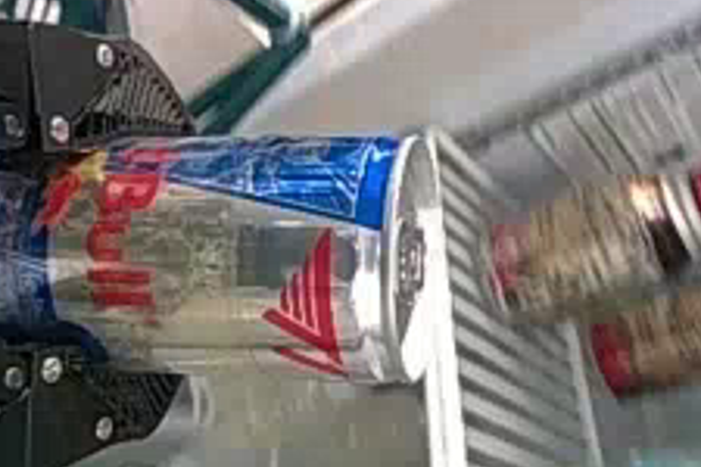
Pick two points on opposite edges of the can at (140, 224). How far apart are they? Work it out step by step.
True size ≈ 5.0 cm
Opposite edges: (140, 141), (140, 368)
Size in pixels = 368 - 141 = 227 px
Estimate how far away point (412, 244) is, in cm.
14.3
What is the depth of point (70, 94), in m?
0.141
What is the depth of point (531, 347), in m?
0.386
